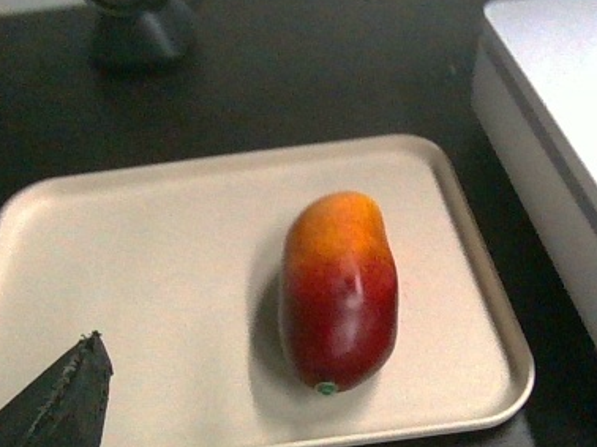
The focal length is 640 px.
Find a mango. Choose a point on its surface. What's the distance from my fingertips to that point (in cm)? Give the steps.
Where the fingertips would meet: at (363, 361), depth ≈ 10.0 cm
Mango: at (337, 277), depth ≈ 29.6 cm
Forward = object depth − fingertip depth = 29.6 − 10.0 = 19.6 cm
Right of the fingertips ≈ 0.5 cm
Down from the fingertips ≈ 0.5 cm
Total distance = √(forward² + right² + down²) = √(19.6² + 0.5² + 0.5²) = 19.6 cm
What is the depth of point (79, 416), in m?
0.089
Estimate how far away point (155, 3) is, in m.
0.539
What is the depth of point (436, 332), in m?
0.332
